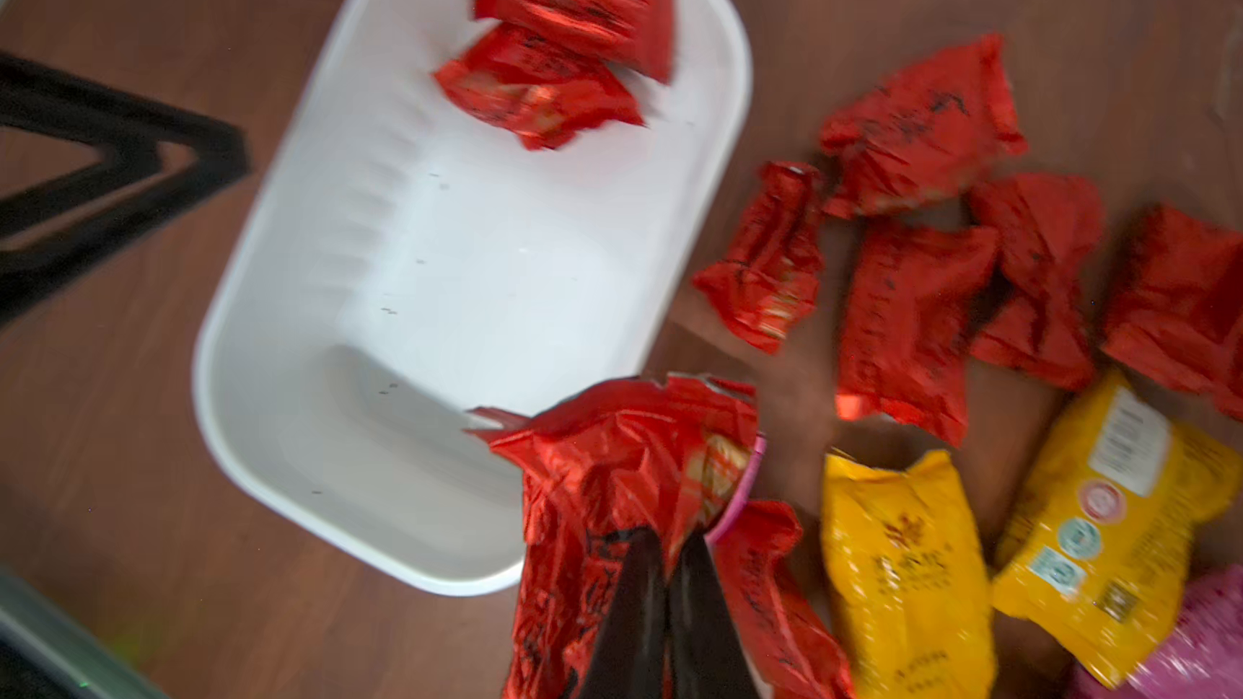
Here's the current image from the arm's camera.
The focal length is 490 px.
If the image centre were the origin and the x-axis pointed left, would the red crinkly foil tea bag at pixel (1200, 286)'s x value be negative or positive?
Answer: negative
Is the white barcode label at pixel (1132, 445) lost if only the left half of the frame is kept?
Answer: yes
